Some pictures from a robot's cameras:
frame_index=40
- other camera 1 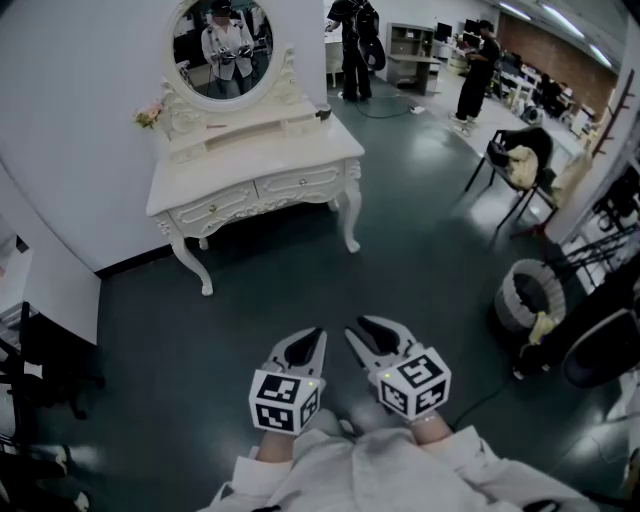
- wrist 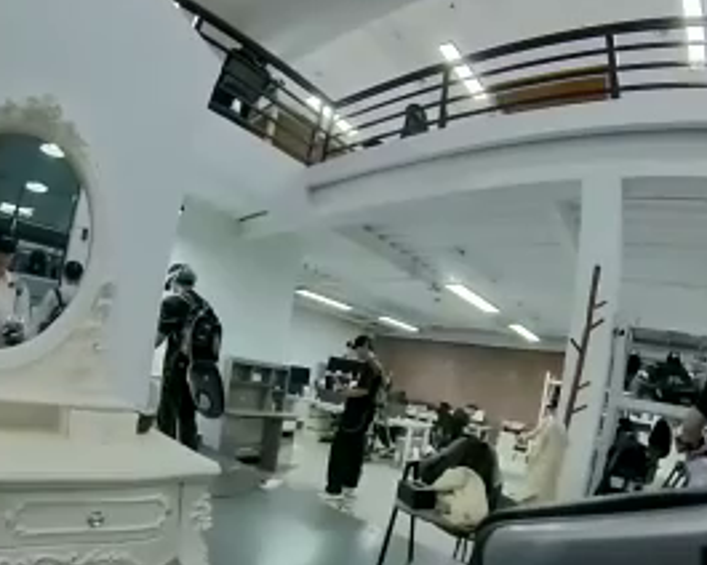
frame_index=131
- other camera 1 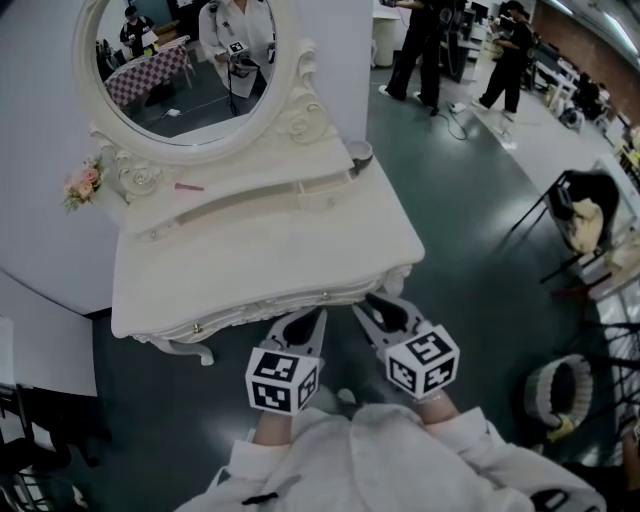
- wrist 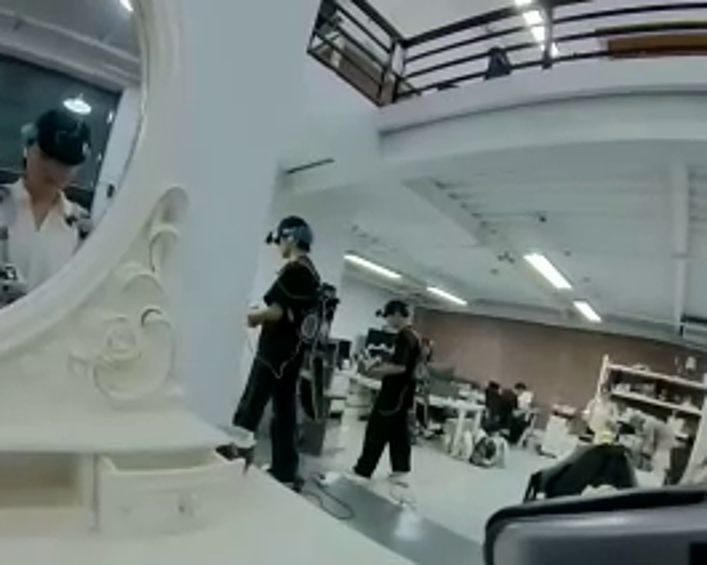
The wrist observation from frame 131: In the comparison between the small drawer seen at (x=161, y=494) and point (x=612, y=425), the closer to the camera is the small drawer seen at (x=161, y=494).
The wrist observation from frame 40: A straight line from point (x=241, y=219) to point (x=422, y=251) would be 2.0 m long.
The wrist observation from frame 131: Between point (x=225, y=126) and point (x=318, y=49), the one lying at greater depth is point (x=318, y=49).
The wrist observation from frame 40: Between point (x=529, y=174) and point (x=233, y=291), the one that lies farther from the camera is point (x=233, y=291).
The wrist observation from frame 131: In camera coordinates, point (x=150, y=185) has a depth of 0.5 m.
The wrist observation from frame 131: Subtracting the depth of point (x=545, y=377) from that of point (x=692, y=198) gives -1.8 m.
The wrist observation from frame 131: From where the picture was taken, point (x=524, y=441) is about 4.2 m away.
